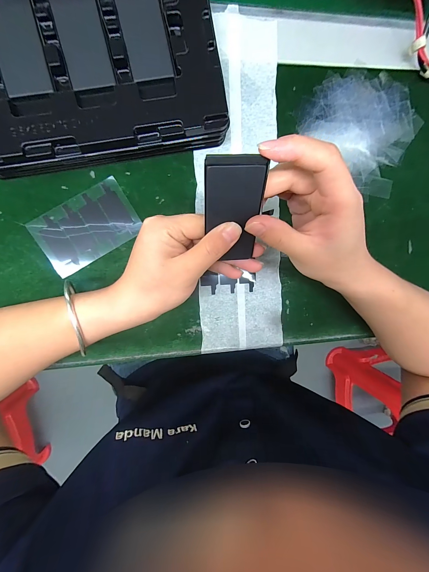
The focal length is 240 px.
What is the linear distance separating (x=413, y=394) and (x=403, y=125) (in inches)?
11.73

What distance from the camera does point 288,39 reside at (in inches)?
9.57

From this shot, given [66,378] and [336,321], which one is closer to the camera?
[336,321]

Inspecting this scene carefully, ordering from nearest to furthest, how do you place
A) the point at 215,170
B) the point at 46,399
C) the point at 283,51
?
1. the point at 215,170
2. the point at 283,51
3. the point at 46,399

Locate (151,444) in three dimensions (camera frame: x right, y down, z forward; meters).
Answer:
(-0.057, 0.142, 0.214)

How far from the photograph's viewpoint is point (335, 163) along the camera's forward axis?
0.137 meters

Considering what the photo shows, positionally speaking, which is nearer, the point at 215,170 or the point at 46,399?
the point at 215,170

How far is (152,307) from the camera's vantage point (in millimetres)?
181

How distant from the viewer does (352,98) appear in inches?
9.96

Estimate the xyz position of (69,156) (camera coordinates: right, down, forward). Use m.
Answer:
(-0.127, -0.113, 0.208)

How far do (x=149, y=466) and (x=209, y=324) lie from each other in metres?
0.133

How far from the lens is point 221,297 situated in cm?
26.1

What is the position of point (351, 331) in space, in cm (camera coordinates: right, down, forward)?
(16.4, 5.5, 28.4)

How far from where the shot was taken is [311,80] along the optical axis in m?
0.249

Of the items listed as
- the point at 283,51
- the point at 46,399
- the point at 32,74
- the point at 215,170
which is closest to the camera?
the point at 215,170

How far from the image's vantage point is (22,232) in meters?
0.229

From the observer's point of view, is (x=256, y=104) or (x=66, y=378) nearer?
(x=256, y=104)

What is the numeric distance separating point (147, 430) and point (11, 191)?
0.260m

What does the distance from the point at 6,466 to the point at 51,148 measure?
25.0 centimetres

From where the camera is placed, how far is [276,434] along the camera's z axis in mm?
238

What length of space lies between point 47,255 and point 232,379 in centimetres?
26.1

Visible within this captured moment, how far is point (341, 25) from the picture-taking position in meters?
0.254

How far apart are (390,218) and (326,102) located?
5.76 inches
